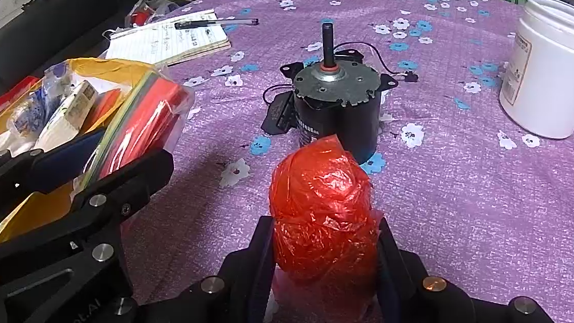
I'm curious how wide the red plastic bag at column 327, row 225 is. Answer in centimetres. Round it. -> about 4 centimetres
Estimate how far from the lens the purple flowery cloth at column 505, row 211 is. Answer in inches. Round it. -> about 7 inches
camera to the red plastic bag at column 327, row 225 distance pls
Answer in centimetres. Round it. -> about 10 centimetres
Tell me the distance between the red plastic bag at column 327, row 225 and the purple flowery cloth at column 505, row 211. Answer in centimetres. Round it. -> about 14 centimetres
